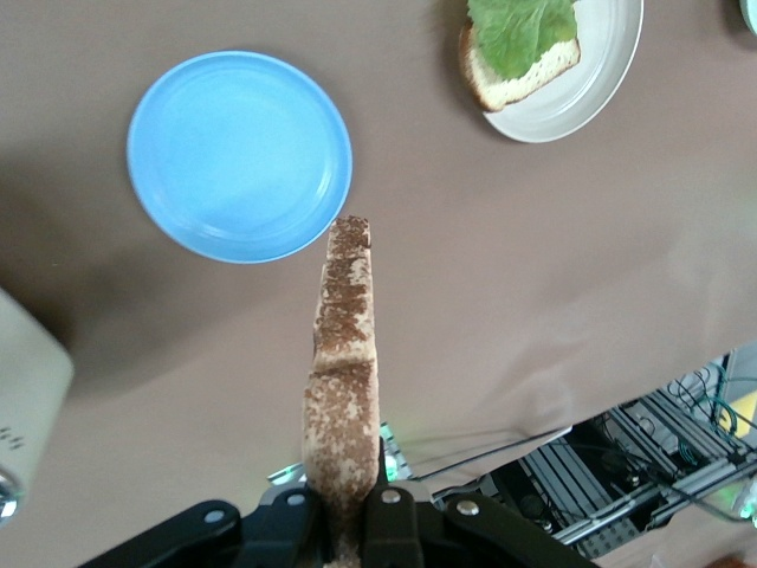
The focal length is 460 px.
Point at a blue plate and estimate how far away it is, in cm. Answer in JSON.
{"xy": [240, 153], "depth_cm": 43.4}
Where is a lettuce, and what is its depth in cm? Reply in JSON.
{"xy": [516, 30], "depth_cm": 40.9}
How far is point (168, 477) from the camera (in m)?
0.624
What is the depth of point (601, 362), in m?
0.788
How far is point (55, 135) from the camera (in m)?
0.388
